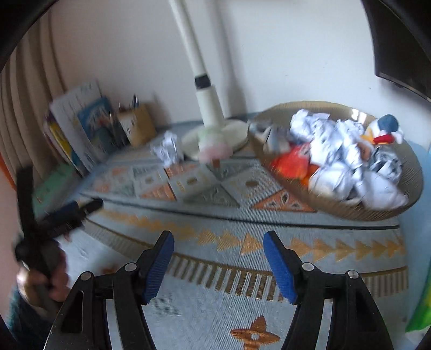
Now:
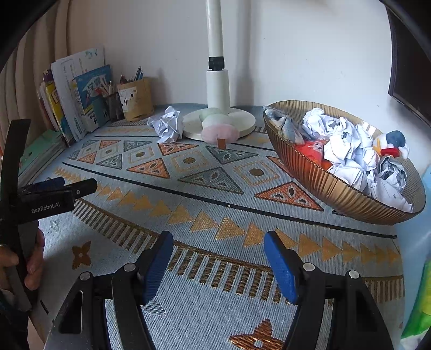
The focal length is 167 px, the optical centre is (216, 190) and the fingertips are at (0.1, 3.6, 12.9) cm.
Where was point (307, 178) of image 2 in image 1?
[294, 185]
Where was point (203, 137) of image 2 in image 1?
[201, 157]
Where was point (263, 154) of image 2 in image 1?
[257, 164]
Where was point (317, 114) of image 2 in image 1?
[302, 117]
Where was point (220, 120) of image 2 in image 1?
[213, 139]
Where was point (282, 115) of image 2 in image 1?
[267, 126]
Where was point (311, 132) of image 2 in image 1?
[298, 136]
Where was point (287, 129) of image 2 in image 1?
[272, 140]
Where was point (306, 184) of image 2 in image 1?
[296, 190]
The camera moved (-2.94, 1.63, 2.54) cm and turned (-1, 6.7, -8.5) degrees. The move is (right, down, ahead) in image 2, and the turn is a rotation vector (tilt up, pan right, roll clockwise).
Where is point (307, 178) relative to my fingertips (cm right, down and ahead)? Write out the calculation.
Same point in image 1: (294, 185)
Lens distortion: too large to triangulate
Depth ≈ 13.6 cm
Right of the camera ≈ 8.2 cm
Down from the camera ≈ -1.1 cm
From the fingertips = (right, down, depth) - fingertips = (8.2, -1.1, 13.6) - (0.1, 3.6, 12.9) = (8.1, -4.7, 0.7) cm
Between the fingers? no
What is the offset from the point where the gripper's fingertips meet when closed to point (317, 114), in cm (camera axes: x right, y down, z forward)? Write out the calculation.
Same point in image 1: (302, 117)
Lens distortion: too large to triangulate
Depth ≈ 17.9 cm
Right of the camera ≈ 13.7 cm
Down from the camera ≈ -10.3 cm
From the fingertips = (right, down, depth) - fingertips = (13.7, -10.3, 17.9) - (0.1, 3.6, 12.9) = (13.6, -13.9, 5.0) cm
Between the fingers? no
